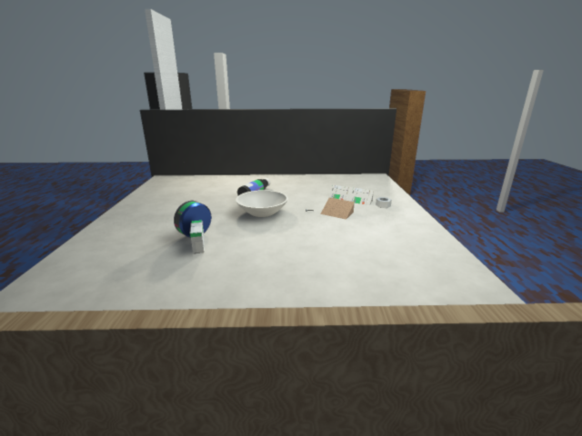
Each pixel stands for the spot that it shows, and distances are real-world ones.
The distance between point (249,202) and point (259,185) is 11.5 centimetres.
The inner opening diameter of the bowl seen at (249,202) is 13.6 centimetres.
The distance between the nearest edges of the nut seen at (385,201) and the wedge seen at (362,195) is 1.5 centimetres.
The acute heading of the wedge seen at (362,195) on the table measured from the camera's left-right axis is 25°.
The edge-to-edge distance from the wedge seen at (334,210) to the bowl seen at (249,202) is 10.0 centimetres.
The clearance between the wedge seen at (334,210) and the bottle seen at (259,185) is 23.4 centimetres.
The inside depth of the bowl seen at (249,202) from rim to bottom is 4.0 centimetres.
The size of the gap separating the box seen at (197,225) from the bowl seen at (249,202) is 13.7 centimetres.
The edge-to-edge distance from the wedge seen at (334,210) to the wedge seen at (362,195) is 6.8 centimetres.
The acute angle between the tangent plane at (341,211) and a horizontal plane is 29°.
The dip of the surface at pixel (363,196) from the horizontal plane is 41°.
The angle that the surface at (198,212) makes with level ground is 90°.
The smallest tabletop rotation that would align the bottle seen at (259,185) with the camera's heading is 28°.
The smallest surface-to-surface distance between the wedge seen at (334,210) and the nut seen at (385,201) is 8.9 centimetres.
